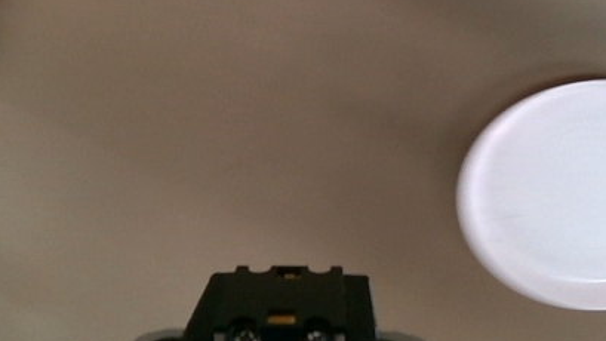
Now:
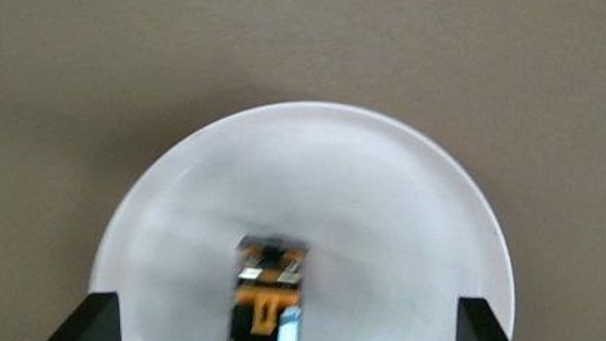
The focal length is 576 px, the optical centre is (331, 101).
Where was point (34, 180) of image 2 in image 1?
[426, 108]
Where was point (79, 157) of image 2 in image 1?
[454, 97]
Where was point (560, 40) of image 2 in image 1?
out of view
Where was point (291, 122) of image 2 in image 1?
[597, 88]
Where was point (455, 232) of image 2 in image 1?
out of view
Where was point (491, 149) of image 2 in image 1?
out of view
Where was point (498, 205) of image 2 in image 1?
out of view
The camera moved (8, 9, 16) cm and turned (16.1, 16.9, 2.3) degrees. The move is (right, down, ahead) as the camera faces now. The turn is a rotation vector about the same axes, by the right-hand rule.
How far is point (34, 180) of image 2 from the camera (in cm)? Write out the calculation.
Same point in image 1: (426, 108)
Lens distortion: small
Without the rotation = (426, 108) rotated by (-16.1, -16.9, -2.3) degrees = (258, 275)
Shift in x = 258 - 34 = 224 px
Pixels from centre = 258 - 331 = -73 px
Depth = (focal length × move right - pixels from centre × move ahead) / shift = (576 × 8 - (-73) × 16) / 224 = (4608 - (-1168)) / 224 = 5776 / 224 = 25.8 cm
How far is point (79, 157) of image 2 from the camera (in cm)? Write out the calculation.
Same point in image 1: (454, 97)
Lens distortion: small
Without the rotation = (454, 97) rotated by (-16.1, -16.9, -2.3) degrees = (286, 261)
Shift in x = 286 - 79 = 207 px
Pixels from centre = 286 - 331 = -45 px
Depth = (focal length × move right - pixels from centre × move ahead) / shift = (576 × 8 - (-45) × 16) / 207 = (4608 - (-720)) / 207 = 5328 / 207 = 25.7 cm
